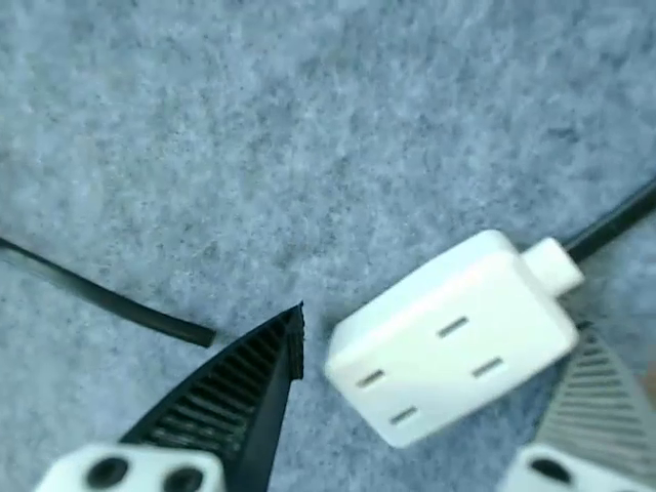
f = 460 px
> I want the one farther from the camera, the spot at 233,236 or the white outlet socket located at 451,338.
The spot at 233,236
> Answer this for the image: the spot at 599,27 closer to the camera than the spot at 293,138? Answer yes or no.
Yes
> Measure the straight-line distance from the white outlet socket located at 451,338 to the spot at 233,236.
59 millimetres
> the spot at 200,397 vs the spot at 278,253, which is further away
The spot at 278,253
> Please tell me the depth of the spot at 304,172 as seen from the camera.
106 millimetres
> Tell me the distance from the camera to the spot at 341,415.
132 millimetres
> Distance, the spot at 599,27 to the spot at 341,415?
110 millimetres
